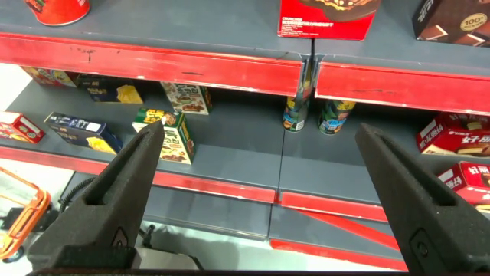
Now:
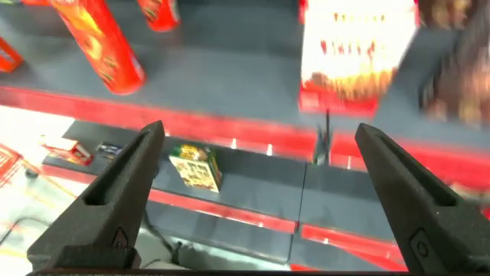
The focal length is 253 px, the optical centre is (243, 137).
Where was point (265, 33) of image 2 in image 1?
out of view
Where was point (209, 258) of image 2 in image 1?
[185, 240]
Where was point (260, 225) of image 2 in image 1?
[239, 196]
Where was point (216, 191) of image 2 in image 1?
[188, 162]
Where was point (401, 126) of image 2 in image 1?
[394, 50]
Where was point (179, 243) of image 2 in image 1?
[152, 226]
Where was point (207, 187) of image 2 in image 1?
[177, 158]
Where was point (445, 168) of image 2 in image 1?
[441, 96]
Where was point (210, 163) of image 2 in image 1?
[179, 127]
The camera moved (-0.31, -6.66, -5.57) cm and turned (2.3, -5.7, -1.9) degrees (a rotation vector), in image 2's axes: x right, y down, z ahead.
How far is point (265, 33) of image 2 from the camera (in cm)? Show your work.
Match in image 1: out of view, so can't triangulate
Depth ~ 46.1 cm
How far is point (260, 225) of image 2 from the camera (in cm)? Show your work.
Match in image 1: (239, 196)
Lens distortion: small
With the camera's turn undone = (239, 196) rotated by (-2.3, 5.7, 1.9) degrees = (262, 207)
Parallax in y = 207 - 225 = -18 px
Pixels from centre = 207 - 137 = 70 px
Depth = (focal length * move down - pixels from centre * move ahead) / parallax = (253 * (-6.66) - 70 * (-5.57)) / (-18) = (-1684.98 - (-389.9)) / (-18) = -1295.08 / (-18) = 71.9 cm
